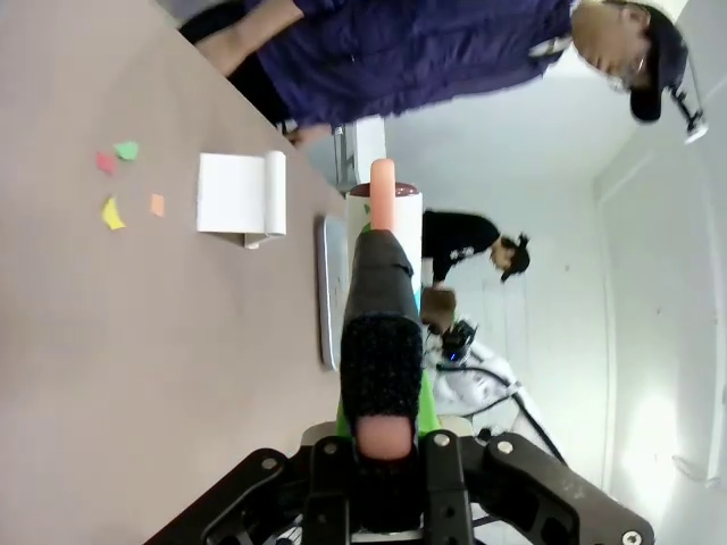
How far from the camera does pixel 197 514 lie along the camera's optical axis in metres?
0.08

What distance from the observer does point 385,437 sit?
0.10 meters

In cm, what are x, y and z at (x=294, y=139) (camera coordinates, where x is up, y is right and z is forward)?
(34.6, -17.2, 86.0)

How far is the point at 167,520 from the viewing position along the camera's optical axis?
355 mm

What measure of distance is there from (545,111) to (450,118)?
2.727 feet

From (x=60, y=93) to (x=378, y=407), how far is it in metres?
0.36

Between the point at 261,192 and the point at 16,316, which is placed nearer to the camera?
the point at 16,316

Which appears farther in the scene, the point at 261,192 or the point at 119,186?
the point at 261,192

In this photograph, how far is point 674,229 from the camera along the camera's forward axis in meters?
2.70

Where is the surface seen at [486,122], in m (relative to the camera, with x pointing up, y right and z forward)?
(1.502, 1.003, 3.276)

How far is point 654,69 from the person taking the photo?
22.77 inches

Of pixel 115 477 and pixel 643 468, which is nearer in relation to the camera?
pixel 115 477

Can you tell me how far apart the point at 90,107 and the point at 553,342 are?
13.868ft

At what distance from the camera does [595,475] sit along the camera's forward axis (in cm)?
363.7

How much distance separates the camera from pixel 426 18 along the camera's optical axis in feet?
2.03

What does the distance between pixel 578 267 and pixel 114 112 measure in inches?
169.45

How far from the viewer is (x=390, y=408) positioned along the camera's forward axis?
0.10 metres

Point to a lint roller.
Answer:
(407, 221)
